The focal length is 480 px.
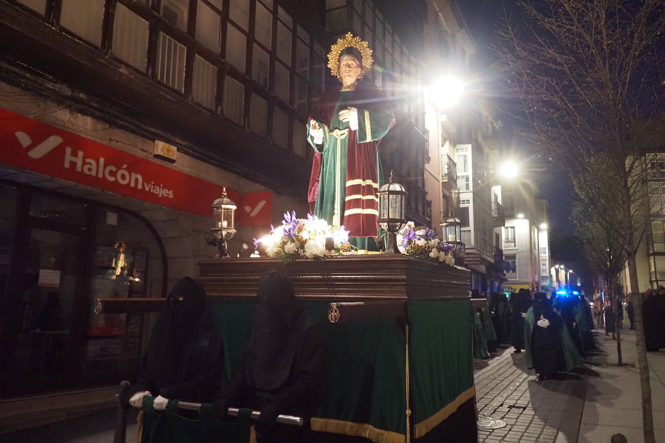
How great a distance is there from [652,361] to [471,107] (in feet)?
82.4

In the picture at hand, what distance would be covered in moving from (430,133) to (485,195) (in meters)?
11.6

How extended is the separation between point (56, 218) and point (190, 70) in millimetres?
3665

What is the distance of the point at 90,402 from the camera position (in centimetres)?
781

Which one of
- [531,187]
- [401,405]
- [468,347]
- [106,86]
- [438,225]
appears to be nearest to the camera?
[401,405]

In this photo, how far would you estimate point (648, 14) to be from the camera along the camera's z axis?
20.0ft

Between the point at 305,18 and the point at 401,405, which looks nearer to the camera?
the point at 401,405

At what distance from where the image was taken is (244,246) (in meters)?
5.24

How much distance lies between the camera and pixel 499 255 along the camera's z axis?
42188mm

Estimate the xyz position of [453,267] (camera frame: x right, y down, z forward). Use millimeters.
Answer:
(1366, 523, 5449)

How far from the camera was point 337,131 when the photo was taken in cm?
553

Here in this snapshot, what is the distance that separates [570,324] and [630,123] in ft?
30.3

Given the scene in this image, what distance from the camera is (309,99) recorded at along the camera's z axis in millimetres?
13438

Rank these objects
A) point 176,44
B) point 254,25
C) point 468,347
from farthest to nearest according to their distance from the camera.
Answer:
point 254,25
point 176,44
point 468,347

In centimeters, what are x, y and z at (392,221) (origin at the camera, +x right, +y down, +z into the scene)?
(53, 0, 426)

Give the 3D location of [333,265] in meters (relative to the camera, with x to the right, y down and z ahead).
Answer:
(0.01, 0.38, 4.23)

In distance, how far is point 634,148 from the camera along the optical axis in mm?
6820

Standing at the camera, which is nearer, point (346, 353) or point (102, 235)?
point (346, 353)

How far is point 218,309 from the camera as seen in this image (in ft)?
15.7

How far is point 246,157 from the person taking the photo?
1084cm

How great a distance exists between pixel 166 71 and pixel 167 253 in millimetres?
3534

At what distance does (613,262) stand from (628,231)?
12992mm

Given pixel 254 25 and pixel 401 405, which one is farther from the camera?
pixel 254 25
